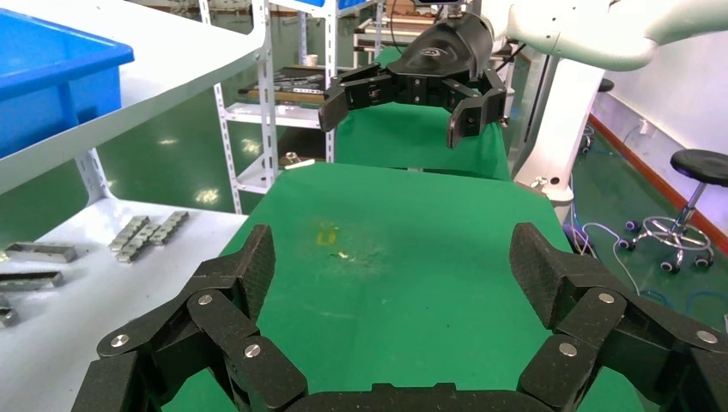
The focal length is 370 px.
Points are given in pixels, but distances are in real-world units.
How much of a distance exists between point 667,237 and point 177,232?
2.598 metres

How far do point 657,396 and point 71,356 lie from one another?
0.700 meters

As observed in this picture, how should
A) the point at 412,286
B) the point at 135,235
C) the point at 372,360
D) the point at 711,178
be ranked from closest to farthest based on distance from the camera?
the point at 372,360, the point at 412,286, the point at 135,235, the point at 711,178

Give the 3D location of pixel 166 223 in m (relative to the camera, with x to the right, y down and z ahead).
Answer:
(-0.432, 0.028, 0.808)

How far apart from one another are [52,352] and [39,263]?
22.9 cm

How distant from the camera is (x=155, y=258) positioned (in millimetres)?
733

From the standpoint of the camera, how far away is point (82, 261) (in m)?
0.712

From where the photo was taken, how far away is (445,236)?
2.245ft

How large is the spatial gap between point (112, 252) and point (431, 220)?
0.633 meters

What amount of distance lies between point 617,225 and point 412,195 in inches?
84.20

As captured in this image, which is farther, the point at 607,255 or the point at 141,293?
the point at 607,255

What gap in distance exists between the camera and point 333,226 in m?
0.688

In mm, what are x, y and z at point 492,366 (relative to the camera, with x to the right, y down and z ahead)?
(158, 192, 460)

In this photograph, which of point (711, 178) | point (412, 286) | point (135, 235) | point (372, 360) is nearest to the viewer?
point (372, 360)

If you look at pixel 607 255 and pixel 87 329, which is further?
pixel 607 255

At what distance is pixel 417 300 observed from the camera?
54.5 centimetres

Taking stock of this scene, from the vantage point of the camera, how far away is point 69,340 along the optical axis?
1.870 feet

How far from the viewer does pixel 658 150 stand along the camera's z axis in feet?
9.112

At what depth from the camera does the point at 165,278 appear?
0.688 metres

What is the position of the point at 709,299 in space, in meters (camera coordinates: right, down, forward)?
(1.720, 0.442, 1.849)

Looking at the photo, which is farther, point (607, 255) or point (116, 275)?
point (607, 255)

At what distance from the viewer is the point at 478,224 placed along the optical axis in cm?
72.2

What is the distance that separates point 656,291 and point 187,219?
7.151ft
